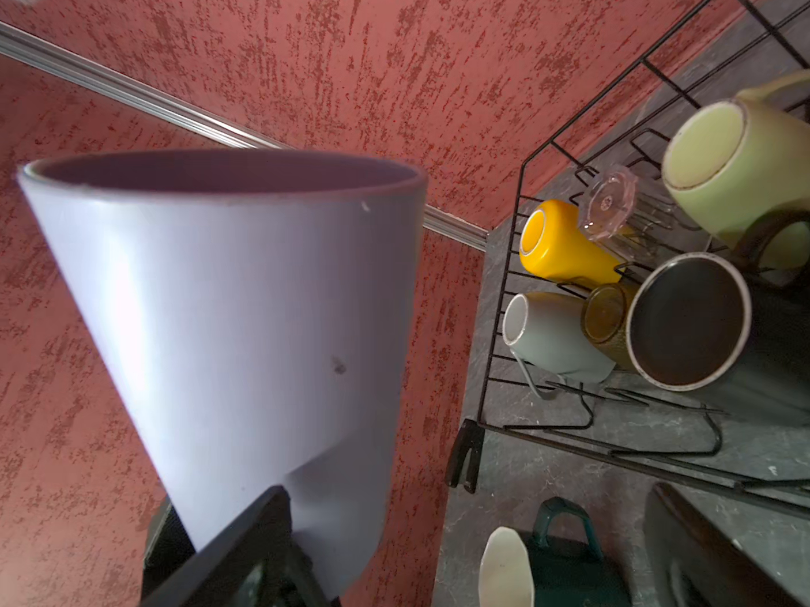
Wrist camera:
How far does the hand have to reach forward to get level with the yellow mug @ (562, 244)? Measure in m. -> Approximately 0.311 m.
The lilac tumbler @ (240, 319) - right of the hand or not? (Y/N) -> N
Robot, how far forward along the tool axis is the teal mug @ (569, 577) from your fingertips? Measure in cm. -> 12.0 cm in the pointing direction.
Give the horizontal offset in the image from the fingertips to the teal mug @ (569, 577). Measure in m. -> 0.084 m to the right to line up with the teal mug @ (569, 577).
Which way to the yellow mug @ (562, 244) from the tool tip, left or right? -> It's right for the yellow mug @ (562, 244).
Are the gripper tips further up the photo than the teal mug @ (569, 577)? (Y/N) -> Y.
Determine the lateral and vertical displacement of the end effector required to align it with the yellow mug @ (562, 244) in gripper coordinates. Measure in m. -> To center the yellow mug @ (562, 244) on the tool axis, the gripper moves 0.099 m to the right and 0.053 m down.
